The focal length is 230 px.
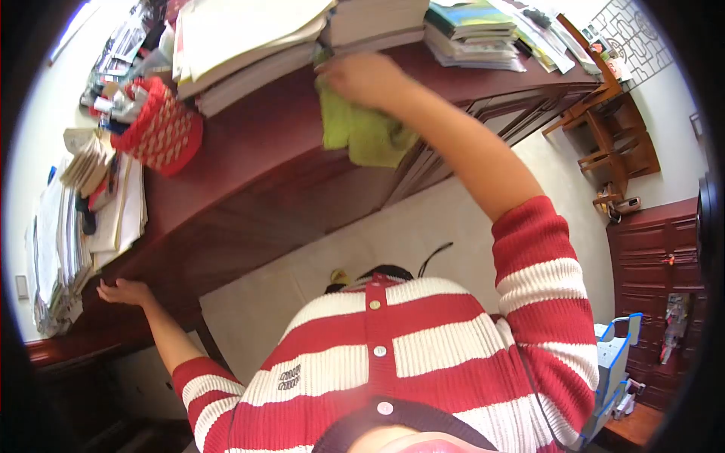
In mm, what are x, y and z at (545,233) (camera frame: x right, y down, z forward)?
(179, 2, 176)

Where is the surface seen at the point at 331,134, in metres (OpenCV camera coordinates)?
(-0.041, -0.124, 0.281)

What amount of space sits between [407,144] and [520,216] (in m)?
0.21

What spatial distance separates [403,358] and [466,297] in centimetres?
10.9

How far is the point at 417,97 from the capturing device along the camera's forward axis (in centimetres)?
22.1

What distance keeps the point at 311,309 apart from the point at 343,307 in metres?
0.04

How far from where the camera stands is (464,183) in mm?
246

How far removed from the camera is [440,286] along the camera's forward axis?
0.892 feet

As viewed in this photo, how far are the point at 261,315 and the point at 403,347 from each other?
132.5 cm

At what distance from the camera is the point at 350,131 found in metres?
0.28

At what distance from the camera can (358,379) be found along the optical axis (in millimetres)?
185

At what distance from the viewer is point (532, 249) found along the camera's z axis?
0.601ft

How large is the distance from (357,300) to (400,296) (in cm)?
5.4

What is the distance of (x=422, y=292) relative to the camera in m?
0.27

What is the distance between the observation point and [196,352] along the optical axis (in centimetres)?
35.8

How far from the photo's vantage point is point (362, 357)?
209 mm

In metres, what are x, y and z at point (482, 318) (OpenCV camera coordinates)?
(0.123, 0.090, 0.203)
